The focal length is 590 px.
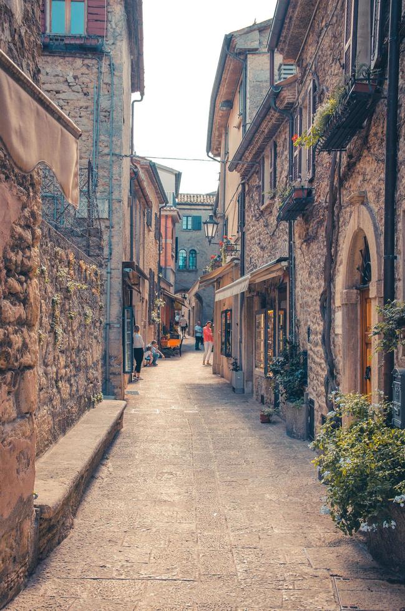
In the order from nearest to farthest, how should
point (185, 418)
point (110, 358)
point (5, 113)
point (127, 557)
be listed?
point (5, 113), point (127, 557), point (185, 418), point (110, 358)

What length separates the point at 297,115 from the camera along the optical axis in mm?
9406

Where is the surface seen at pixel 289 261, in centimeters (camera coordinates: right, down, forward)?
(138, -70, 941)

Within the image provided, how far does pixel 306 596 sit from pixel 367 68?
4254 mm

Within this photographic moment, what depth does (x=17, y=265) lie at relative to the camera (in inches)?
143

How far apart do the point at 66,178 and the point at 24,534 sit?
7.23ft

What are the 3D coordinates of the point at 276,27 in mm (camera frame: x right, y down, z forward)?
(1111, -4194, 8898)

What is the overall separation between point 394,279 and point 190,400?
27.4 ft

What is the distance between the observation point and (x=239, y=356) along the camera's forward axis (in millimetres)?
14430

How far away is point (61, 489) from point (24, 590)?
2.72ft

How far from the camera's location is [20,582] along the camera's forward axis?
3537 mm

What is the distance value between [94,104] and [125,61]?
1.67 metres

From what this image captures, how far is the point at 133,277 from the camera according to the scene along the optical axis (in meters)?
13.5

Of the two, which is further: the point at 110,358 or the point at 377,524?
the point at 110,358

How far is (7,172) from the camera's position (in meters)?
3.43

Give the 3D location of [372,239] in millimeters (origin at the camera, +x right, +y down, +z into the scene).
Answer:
(1520, -589, 5281)

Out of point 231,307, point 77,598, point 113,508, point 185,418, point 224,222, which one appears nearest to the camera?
point 77,598

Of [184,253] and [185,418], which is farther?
[184,253]

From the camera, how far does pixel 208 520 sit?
4941 millimetres

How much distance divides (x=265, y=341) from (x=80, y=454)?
721cm

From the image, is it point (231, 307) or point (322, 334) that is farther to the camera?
point (231, 307)

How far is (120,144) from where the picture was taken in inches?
491

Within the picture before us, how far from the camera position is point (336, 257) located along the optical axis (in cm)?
690
